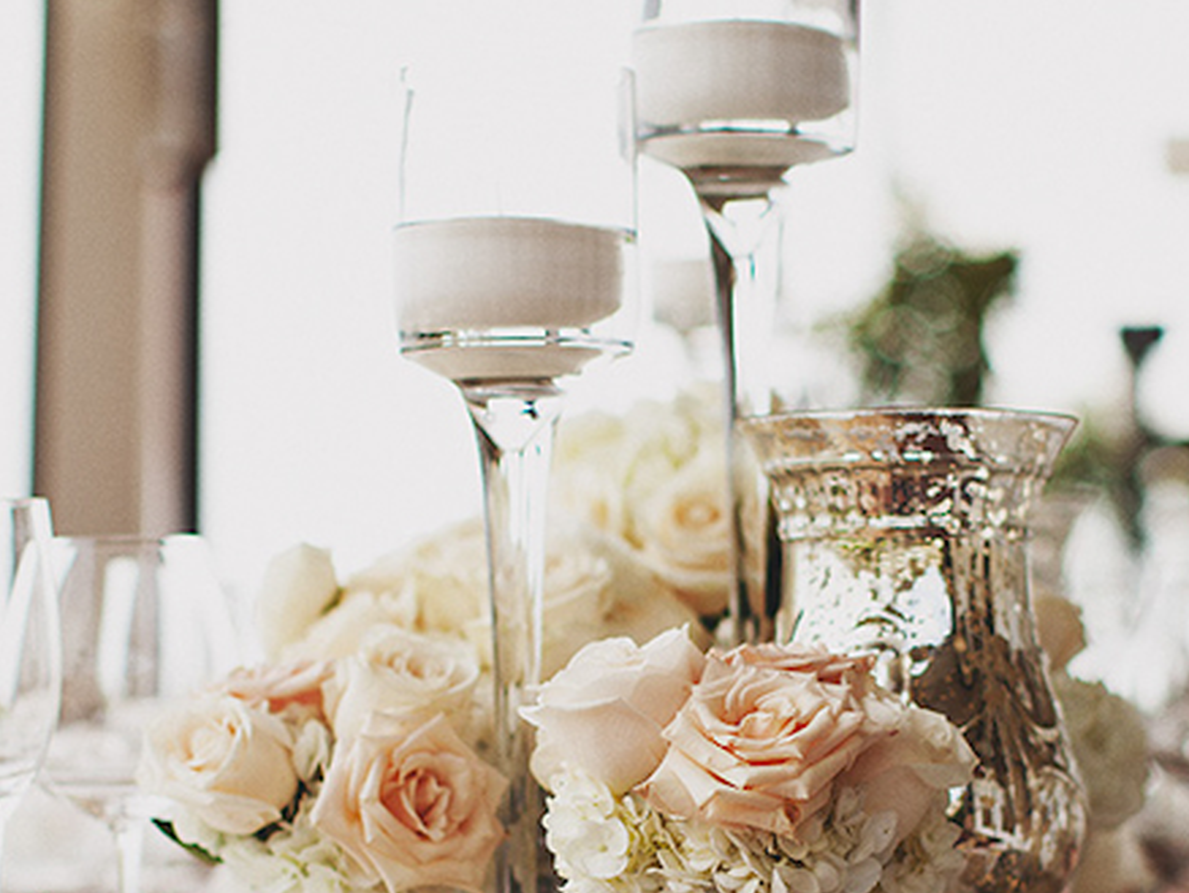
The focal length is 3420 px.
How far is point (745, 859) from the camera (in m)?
1.081
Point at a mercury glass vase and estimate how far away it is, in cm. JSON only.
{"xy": [948, 652], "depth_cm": 121.5}
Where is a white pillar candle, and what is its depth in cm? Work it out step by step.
Location: (506, 275)
Endpoints: (394, 275), (623, 272)
Span in the image = √((623 - 394)² + (275 - 272)²) = 229 px
Physical span ≈ 7.8 cm
Depth = focal length · physical span / span in the image = 3420 · 7.8 / 229 = 116.5 cm
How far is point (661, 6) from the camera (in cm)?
129.4
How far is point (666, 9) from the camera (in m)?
1.292
